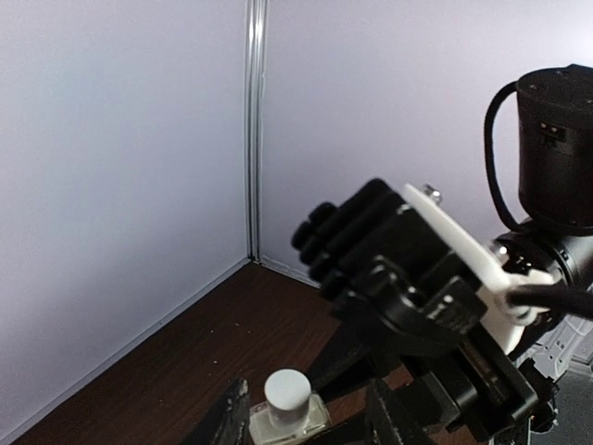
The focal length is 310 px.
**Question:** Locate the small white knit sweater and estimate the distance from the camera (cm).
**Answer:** no small white knit sweater in this image

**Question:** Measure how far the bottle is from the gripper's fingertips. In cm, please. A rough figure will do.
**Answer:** 1 cm

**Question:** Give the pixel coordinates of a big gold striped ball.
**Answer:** big gold striped ball not visible

